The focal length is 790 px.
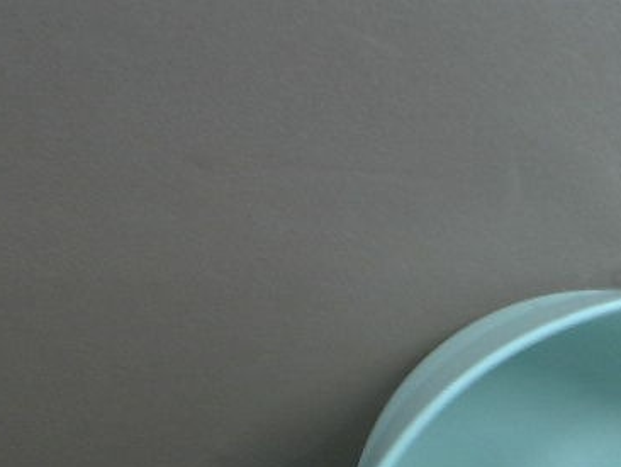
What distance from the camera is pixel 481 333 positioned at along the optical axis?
16.6 centimetres

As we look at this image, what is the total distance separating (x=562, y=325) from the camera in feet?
0.512

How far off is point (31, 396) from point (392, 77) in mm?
98

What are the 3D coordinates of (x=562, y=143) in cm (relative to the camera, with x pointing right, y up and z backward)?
(5.3, 1.9, -16.3)

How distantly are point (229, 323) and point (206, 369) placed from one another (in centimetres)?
1.1

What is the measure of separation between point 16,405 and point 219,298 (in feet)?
0.152

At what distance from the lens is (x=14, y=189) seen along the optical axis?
6.21 inches

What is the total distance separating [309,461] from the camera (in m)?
0.171

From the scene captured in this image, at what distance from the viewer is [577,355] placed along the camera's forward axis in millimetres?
162

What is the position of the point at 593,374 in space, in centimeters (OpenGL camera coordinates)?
(5.8, -2.9, -16.3)

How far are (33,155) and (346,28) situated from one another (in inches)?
2.64

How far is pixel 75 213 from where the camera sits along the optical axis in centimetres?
15.9

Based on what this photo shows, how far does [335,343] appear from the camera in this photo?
167 mm

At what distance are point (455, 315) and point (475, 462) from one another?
3.0cm

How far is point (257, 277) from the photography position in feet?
0.537

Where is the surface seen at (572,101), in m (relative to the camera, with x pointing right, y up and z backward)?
(0.055, 0.028, -0.162)

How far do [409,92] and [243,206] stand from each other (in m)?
0.041

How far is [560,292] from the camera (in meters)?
0.168
